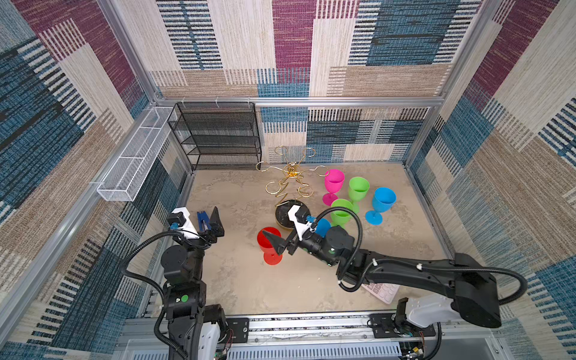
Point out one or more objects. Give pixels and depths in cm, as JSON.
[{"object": "magenta plastic wine glass", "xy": [334, 181], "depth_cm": 94.9}]
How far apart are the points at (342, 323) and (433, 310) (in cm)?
33.7
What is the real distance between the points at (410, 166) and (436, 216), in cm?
32.5
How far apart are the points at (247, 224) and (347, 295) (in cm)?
49.7
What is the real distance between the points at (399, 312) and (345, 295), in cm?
19.0
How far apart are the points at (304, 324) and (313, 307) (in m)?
0.061
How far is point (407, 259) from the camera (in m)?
0.507
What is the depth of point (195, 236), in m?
0.619
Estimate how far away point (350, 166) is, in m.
1.222
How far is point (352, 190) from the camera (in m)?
0.910
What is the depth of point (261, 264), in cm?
89.0
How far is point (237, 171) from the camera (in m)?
1.209
